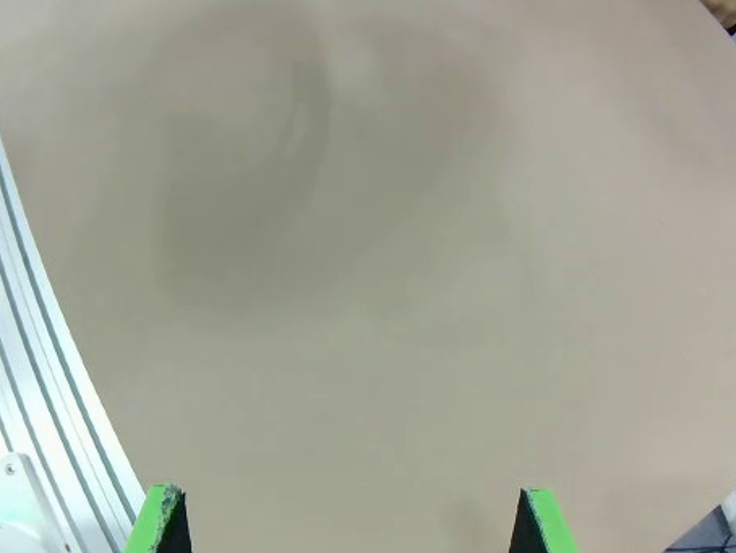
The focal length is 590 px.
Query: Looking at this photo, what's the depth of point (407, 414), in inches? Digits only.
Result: 13.6
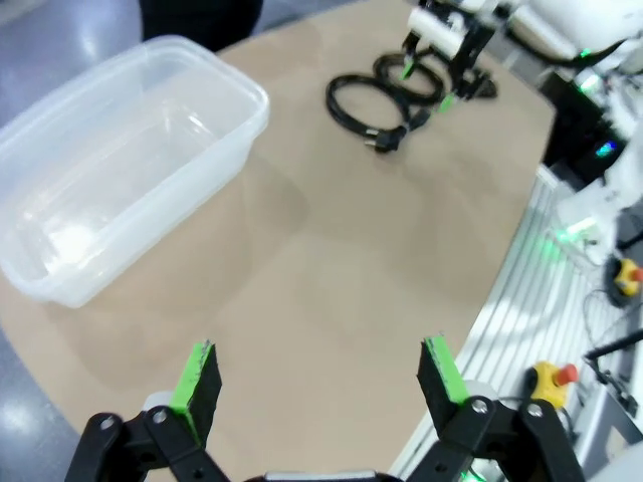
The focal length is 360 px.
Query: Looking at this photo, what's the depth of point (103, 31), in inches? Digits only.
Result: 67.2
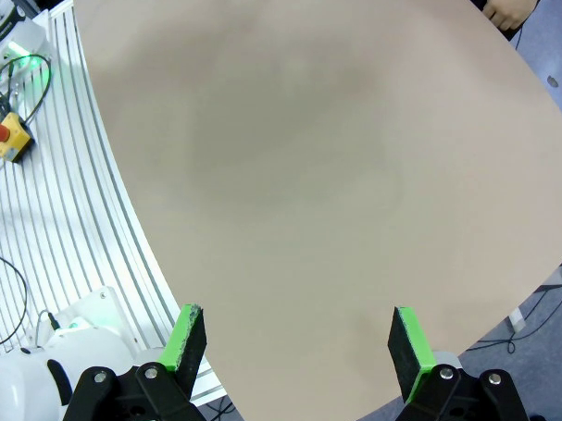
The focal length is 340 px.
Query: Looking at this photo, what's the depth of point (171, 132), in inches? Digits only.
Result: 15.4
